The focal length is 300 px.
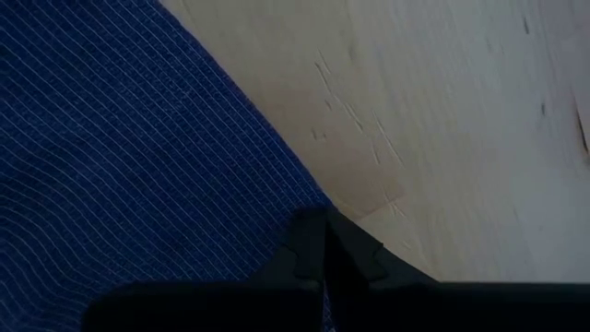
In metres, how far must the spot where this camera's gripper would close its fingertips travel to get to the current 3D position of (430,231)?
0.04

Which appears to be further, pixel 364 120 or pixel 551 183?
pixel 551 183

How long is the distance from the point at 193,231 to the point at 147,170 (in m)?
0.03

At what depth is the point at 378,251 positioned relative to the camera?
2.77 inches

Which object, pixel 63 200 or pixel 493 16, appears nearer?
pixel 63 200

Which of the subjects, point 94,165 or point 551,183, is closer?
point 94,165

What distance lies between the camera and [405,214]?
4.52 inches

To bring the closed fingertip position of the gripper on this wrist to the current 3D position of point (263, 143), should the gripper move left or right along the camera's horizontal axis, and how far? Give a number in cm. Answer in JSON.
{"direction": "left", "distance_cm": 2.2}

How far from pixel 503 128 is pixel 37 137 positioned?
162mm

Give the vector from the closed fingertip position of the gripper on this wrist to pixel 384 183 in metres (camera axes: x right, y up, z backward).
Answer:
(0.022, 0.013, -0.002)

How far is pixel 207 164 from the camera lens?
0.10 meters

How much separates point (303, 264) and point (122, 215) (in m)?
0.07

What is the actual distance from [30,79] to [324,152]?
0.293 feet

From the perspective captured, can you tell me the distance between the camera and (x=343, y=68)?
10.2cm

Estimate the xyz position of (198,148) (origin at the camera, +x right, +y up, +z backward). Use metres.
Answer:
(-0.032, 0.006, -0.097)

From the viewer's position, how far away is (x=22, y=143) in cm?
8.5

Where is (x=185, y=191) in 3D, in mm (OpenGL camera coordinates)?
(-37, -8, -98)

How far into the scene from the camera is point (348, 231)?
0.271ft

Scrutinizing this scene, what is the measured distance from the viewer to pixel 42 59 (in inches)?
3.30

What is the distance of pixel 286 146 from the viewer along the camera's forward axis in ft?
0.33

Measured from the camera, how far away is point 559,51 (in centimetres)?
12.0

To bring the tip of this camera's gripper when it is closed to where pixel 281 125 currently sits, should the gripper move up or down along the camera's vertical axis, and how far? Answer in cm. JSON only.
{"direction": "up", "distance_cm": 3.3}

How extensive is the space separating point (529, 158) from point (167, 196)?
14.3cm

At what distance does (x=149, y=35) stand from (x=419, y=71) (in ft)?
0.30

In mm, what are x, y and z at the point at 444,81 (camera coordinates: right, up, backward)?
(55, 32, -111)
